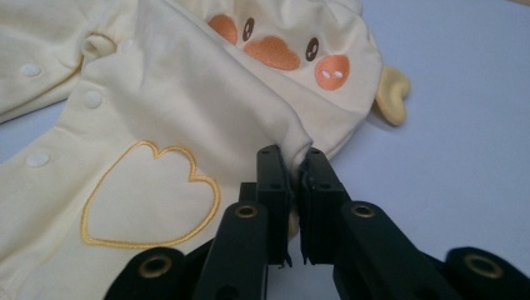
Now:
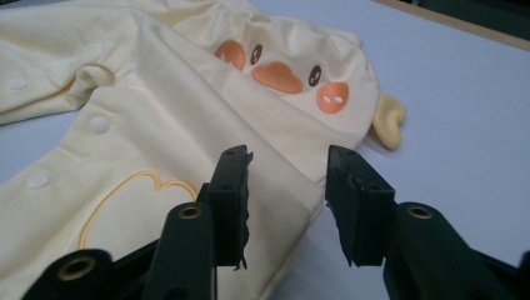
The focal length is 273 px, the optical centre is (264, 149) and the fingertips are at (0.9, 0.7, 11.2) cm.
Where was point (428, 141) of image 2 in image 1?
[434, 115]
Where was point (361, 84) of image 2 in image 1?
[363, 56]
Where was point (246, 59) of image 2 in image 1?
[239, 35]
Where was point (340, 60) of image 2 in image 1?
[339, 31]
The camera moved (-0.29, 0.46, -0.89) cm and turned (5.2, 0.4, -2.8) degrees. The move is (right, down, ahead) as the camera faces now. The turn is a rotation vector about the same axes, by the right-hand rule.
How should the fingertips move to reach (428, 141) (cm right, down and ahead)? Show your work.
Same point in image 1: (434, 115)
Lens distortion: small
Without the rotation = (434, 115) rotated by (-5.2, -0.4, 2.8) degrees = (431, 148)
Shift in y = 148 - 141 = 7 px, too small to triangulate
Estimated depth ≈ 19.2 cm
Right of the camera = (x - centre x) × depth / focal length = (428 - 264) × 19.2 / 273 = 11.5 cm
Down from the camera = (y - centre y) × depth / focal length = (141 - 149) × 19.2 / 273 = -0.6 cm
From the fingertips = (right, down, depth) - fingertips = (11.5, -0.6, 19.2) - (0.9, 0.7, 11.2) = (10.6, -1.3, 8.0) cm
Is that point where the fingertips would close? no
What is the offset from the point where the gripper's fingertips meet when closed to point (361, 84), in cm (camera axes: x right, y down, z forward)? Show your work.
Same point in image 1: (363, 56)
Lens distortion: small
Without the rotation = (363, 56) rotated by (-5.2, -0.4, 2.8) degrees = (362, 88)
Shift in y = 88 - 84 = 4 px, too small to triangulate
Estimated depth ≈ 20.3 cm
Right of the camera = (x - centre x) × depth / focal length = (361 - 264) × 20.3 / 273 = 7.2 cm
Down from the camera = (y - centre y) × depth / focal length = (84 - 149) × 20.3 / 273 = -4.8 cm
From the fingertips = (right, down, depth) - fingertips = (7.2, -4.8, 20.3) - (0.9, 0.7, 11.2) = (6.3, -5.5, 9.1) cm
Is that point where the fingertips would close? no
